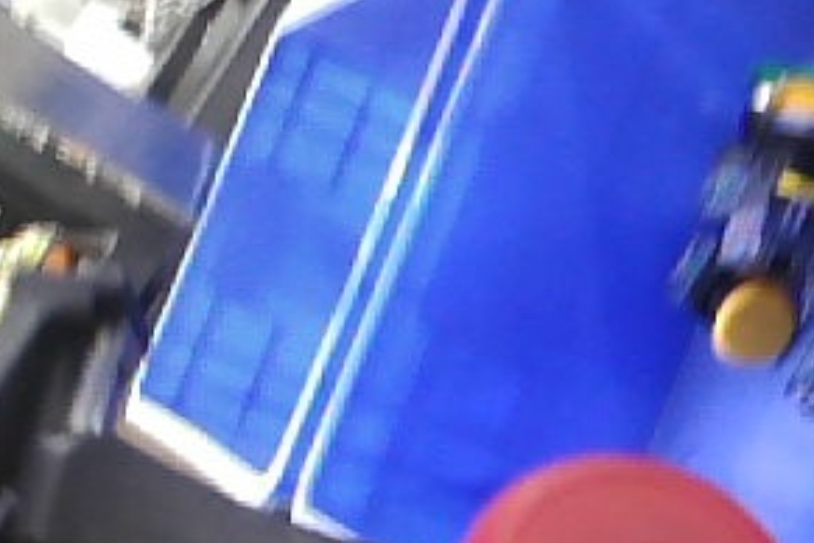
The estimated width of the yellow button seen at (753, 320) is 3.6 cm.
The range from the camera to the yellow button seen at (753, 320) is 60.9 cm.
